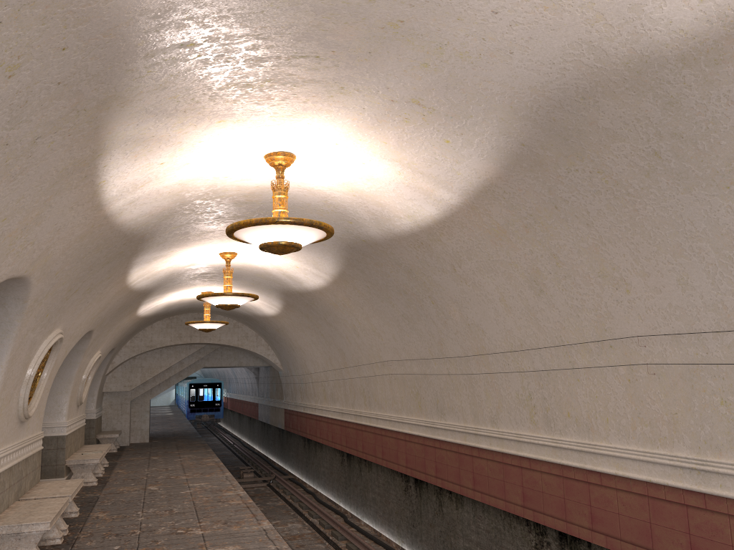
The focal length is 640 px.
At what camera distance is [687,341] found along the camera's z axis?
4776 millimetres

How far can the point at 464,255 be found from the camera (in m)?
6.87

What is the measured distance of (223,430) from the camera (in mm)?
38182

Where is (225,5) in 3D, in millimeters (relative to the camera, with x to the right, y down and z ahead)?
(-755, -1439, 3390)

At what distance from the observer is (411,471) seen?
10291 millimetres

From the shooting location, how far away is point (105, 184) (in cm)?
519

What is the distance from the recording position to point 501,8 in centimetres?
358

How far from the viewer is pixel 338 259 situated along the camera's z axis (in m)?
9.46

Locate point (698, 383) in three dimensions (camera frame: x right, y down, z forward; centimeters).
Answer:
(249, 81, 477)

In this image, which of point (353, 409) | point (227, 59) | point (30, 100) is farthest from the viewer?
point (353, 409)

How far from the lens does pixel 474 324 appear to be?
768 centimetres

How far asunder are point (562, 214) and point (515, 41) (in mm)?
1807

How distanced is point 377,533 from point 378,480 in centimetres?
96

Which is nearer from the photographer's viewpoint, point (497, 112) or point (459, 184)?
point (497, 112)

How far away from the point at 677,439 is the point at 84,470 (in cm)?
1093

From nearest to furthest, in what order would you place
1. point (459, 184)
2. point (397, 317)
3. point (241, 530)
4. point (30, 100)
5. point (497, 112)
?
point (30, 100)
point (497, 112)
point (459, 184)
point (241, 530)
point (397, 317)

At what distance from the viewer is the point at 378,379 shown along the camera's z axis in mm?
11660

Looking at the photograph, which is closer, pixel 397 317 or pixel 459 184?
pixel 459 184

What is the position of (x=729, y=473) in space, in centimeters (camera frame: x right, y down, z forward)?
(259, 142, 454)

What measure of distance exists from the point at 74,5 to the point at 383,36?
185cm

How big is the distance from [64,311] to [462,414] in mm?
5317

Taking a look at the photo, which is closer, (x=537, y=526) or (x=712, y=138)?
(x=712, y=138)

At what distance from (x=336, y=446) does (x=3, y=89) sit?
12.6 metres
